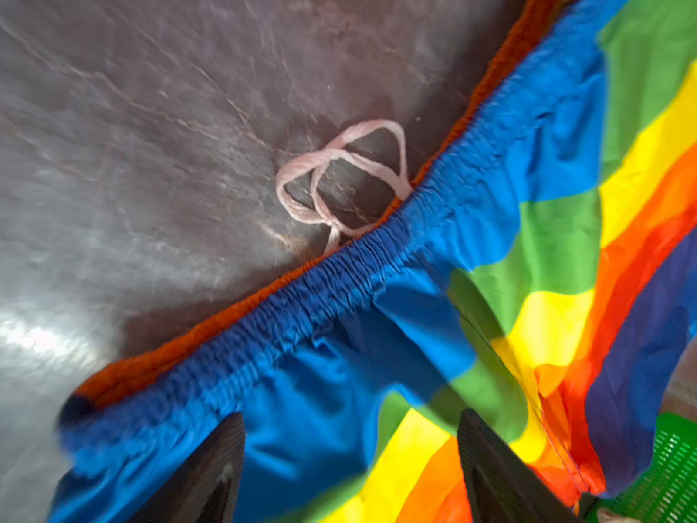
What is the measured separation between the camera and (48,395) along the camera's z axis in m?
0.116

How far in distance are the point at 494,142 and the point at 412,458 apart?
0.526 ft

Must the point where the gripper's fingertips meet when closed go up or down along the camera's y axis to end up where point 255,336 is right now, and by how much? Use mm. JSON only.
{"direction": "up", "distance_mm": 21}

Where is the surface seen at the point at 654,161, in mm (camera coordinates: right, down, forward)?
(221, -68, 209)

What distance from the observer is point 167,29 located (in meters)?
0.101

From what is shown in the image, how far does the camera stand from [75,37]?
92 mm

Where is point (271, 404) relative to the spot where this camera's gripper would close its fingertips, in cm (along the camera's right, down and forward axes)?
(-3.4, 0.8, 3.4)

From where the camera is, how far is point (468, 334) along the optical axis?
5.86 inches

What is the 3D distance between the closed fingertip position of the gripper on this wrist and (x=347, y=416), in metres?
0.038

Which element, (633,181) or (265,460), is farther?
(633,181)

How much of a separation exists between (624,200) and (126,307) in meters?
0.315

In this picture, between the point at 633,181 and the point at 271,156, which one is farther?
the point at 633,181

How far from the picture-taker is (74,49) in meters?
0.093

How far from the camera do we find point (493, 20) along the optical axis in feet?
0.495

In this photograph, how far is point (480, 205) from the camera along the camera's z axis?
0.484 ft

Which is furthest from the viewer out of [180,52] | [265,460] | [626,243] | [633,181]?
[626,243]

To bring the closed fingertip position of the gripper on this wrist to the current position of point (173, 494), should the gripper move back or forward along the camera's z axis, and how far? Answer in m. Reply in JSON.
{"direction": "back", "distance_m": 0.031}

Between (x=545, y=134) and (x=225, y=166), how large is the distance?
0.501 ft

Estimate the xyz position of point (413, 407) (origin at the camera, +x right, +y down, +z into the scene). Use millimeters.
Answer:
(30, 63, 136)

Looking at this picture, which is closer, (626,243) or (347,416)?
(347,416)

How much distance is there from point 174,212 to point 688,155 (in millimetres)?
359

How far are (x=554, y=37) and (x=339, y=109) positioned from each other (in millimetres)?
100

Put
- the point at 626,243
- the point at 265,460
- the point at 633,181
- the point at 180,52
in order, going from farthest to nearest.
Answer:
the point at 626,243
the point at 633,181
the point at 265,460
the point at 180,52

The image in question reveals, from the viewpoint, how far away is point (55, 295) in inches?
4.26

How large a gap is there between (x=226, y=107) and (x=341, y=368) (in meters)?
0.111

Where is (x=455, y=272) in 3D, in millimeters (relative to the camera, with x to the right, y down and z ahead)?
(59, 6, 160)

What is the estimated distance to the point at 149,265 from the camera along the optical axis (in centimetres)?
11.8
